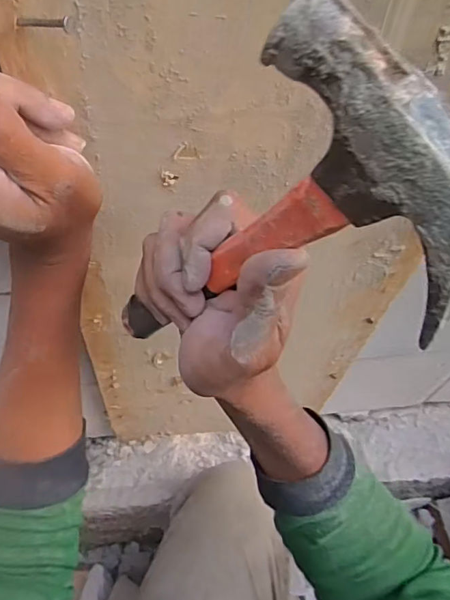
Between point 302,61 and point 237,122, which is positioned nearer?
point 302,61

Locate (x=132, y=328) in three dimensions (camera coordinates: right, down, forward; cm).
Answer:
(-7.0, 2.0, 36.4)

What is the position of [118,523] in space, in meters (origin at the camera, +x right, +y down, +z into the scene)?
(-0.155, 0.312, 0.726)

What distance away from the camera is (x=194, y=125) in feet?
0.918

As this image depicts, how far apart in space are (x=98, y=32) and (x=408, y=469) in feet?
2.391

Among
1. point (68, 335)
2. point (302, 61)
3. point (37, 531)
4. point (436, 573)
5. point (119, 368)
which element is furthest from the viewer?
point (119, 368)

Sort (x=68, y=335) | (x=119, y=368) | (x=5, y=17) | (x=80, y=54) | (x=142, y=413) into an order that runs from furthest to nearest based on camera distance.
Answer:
(x=142, y=413) > (x=119, y=368) > (x=68, y=335) > (x=80, y=54) > (x=5, y=17)

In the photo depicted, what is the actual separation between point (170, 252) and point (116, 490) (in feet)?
1.810

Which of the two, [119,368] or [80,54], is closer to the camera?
[80,54]

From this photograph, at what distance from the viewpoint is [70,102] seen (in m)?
0.250

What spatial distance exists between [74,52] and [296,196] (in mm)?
139

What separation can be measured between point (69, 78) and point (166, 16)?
0.060 meters

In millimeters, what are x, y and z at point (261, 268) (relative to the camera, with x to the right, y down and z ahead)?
(15, -14, 211)

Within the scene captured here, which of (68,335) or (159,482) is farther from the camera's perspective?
(159,482)

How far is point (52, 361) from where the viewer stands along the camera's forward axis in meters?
0.310

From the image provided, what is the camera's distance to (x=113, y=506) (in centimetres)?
70.5

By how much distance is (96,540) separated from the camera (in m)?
0.798

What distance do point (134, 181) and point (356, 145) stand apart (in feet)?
0.633

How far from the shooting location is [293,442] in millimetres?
330

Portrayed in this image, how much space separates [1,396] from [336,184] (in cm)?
26.4

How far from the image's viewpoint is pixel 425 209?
14.9 cm

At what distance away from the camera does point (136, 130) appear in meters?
0.275

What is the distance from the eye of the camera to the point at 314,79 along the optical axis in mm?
147
